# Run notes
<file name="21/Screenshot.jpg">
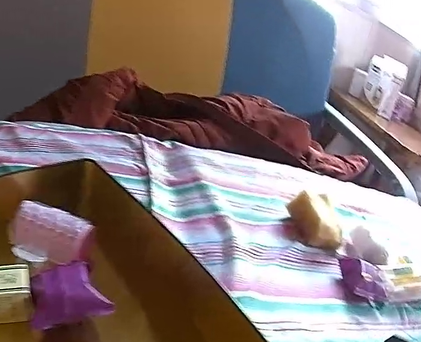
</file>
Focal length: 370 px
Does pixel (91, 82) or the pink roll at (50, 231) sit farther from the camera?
Pixel (91, 82)
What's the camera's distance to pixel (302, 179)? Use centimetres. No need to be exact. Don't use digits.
Fifty-eight centimetres
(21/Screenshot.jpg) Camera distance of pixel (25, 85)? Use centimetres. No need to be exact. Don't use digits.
Ninety-one centimetres
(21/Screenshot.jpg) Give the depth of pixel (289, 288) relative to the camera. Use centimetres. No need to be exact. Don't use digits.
Thirty-four centimetres
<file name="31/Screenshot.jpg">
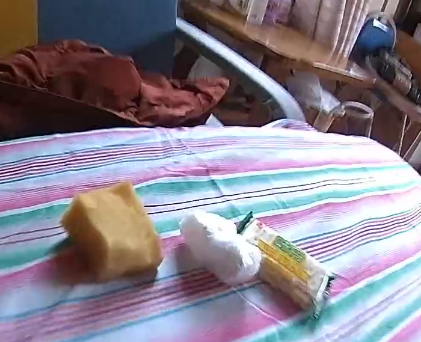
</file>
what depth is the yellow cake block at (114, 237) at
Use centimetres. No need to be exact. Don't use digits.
Twenty-six centimetres
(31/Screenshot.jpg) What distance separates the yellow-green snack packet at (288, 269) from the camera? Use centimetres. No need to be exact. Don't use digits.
Thirty-two centimetres
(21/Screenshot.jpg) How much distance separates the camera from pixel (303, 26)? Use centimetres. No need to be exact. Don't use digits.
One hundred nine centimetres
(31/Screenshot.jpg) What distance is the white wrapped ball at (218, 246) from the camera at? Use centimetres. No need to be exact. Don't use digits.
Twenty-nine centimetres
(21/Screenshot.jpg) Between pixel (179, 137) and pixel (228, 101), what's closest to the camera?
Pixel (179, 137)
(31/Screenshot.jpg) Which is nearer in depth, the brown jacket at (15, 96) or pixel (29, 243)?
Pixel (29, 243)
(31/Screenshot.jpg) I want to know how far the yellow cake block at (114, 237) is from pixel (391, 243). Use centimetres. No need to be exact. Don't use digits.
Thirty-eight centimetres
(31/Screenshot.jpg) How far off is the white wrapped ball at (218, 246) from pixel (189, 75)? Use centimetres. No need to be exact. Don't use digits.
One hundred eighteen centimetres
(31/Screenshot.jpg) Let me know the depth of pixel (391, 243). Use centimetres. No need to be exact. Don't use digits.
Forty-six centimetres
